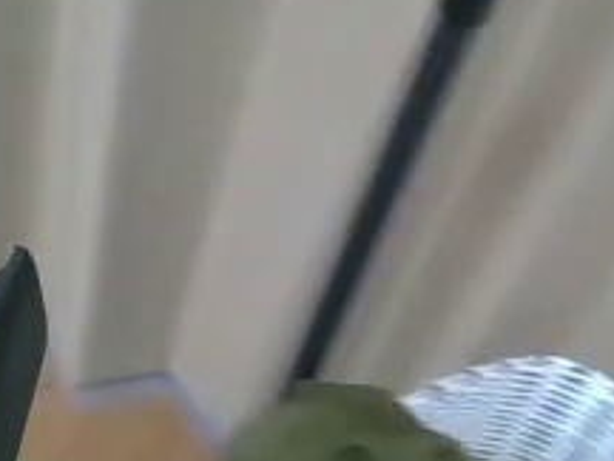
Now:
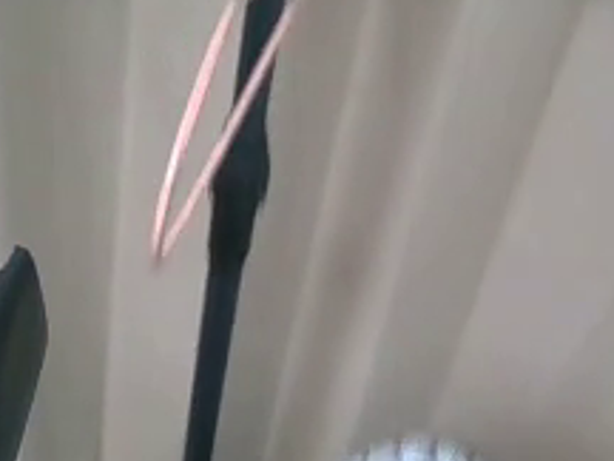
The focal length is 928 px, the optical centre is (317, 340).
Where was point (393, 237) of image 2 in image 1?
[574, 121]
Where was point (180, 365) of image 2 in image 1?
[290, 238]
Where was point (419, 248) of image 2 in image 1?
[600, 141]
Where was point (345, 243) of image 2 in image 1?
[517, 118]
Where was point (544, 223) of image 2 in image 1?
out of view
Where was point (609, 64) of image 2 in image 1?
out of view
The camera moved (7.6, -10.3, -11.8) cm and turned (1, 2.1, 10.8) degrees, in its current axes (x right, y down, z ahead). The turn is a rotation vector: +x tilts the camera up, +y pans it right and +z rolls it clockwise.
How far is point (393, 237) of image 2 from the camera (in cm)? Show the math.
Same point in image 1: (574, 121)
Lens distortion: small
Without the rotation = (574, 121) rotated by (-1, -2.1, -10.8) degrees = (494, 99)
Shift in y = 99 - 237 = -138 px
Pixels from centre = 99 - 340 = -241 px
Depth = (focal length · move down - pixels from centre · move ahead) / shift = (928 · (-10.3) - (-241) · (-11.8)) / (-138) = (-9558.4 - 2843.8) / (-138) = -12402.2 / (-138) = 89.9 cm
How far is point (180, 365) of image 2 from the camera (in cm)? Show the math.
Same point in image 1: (290, 238)
Lens distortion: small
Without the rotation = (290, 238) rotated by (-1, -2.1, -10.8) degrees = (239, 264)
Shift in y = 264 - 365 = -101 px
Pixels from centre = 264 - 340 = -76 px
Depth = (focal length · move down - pixels from centre · move ahead) / shift = (928 · (-10.3) - (-76) · (-11.8)) / (-101) = (-9558.4 - 896.8) / (-101) = -10455.2 / (-101) = 103.5 cm
